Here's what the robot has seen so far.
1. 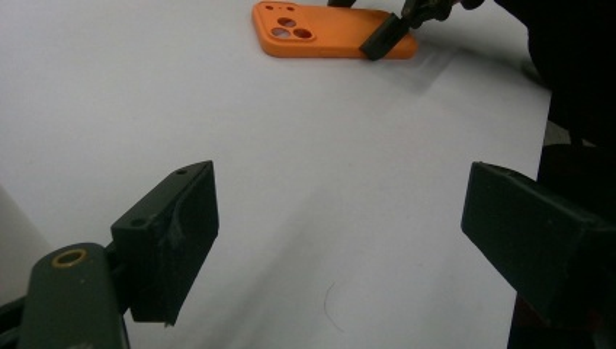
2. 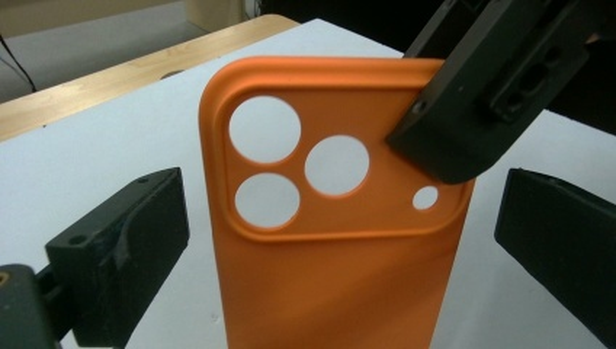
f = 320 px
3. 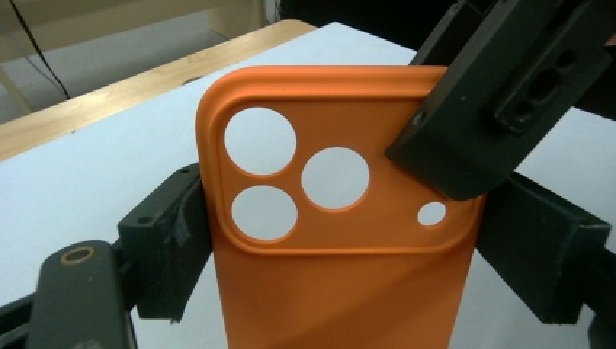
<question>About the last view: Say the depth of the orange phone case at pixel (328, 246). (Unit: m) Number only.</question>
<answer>0.080</answer>
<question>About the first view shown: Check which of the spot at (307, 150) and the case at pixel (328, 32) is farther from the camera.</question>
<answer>case at pixel (328, 32)</answer>
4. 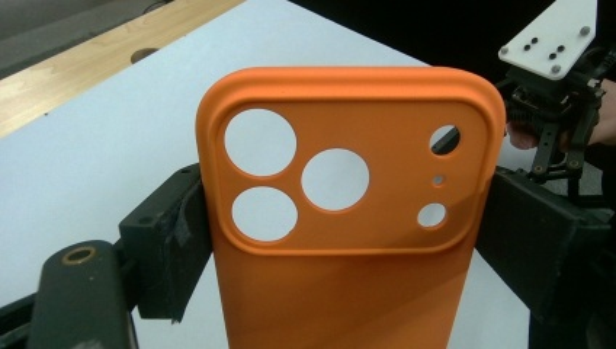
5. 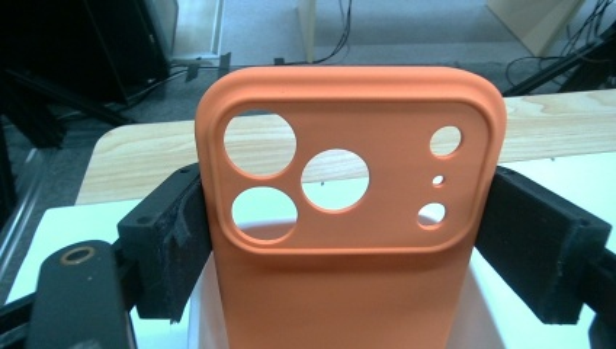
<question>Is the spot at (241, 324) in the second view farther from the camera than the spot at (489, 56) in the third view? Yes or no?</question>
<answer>Yes.</answer>
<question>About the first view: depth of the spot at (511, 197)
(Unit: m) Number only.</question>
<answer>0.080</answer>
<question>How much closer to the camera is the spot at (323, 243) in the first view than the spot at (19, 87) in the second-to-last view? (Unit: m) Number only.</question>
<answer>0.189</answer>
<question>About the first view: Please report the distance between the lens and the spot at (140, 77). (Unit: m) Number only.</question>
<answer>0.220</answer>
